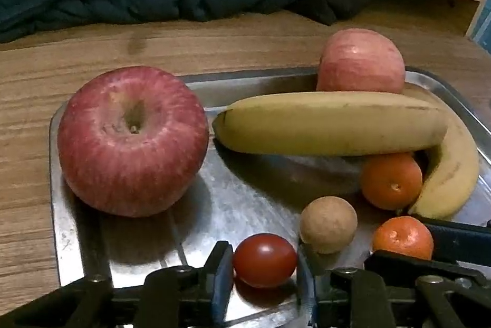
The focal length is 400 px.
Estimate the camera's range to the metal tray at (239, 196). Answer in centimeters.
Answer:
19.6 cm.
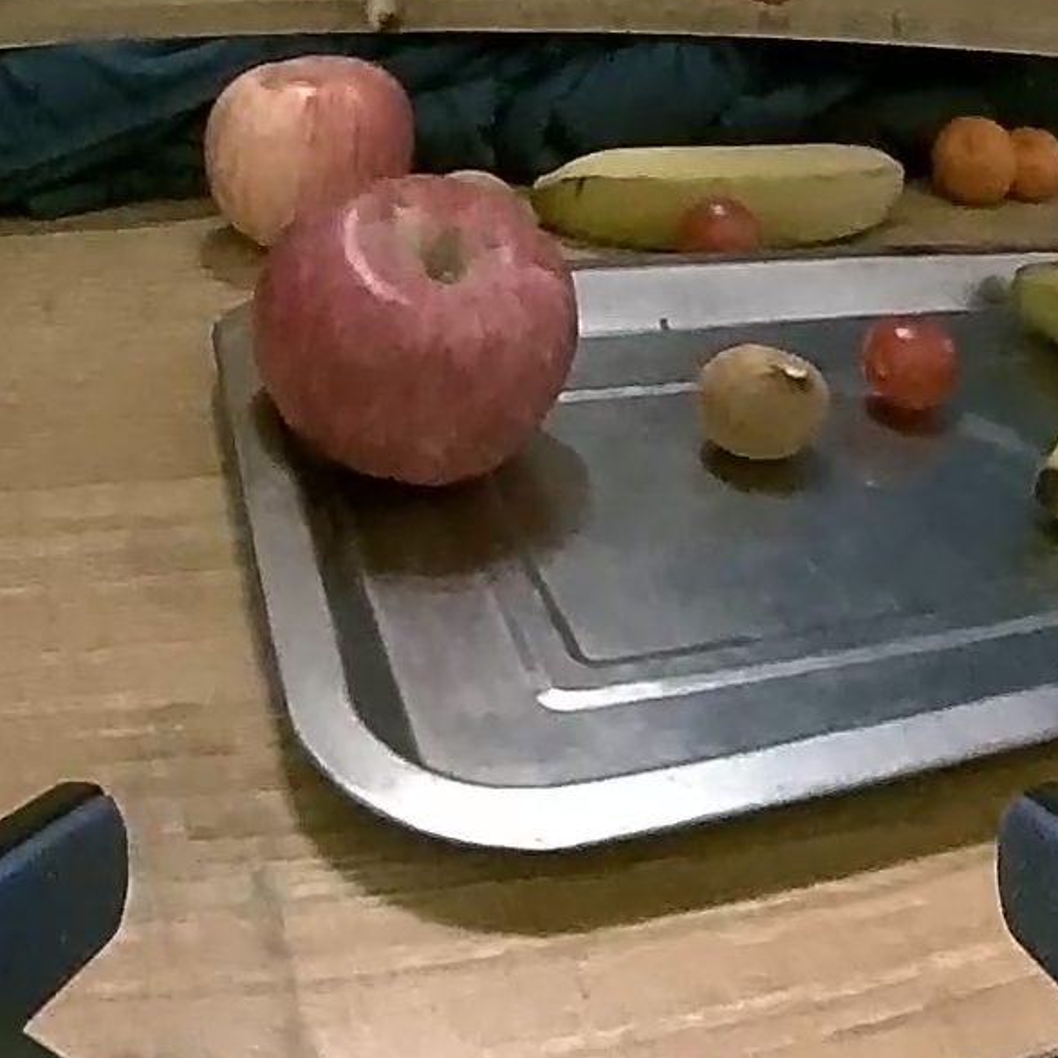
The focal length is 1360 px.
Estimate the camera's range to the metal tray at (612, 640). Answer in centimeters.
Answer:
24.0 cm.
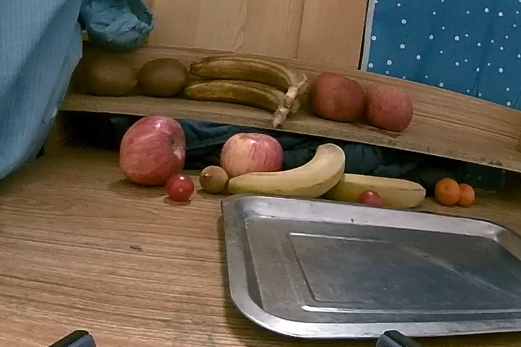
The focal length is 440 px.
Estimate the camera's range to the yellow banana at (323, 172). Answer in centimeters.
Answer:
39.8 cm.
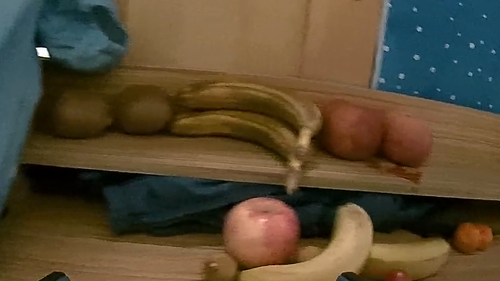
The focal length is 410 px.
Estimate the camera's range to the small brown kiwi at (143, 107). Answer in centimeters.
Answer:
39.3 cm.
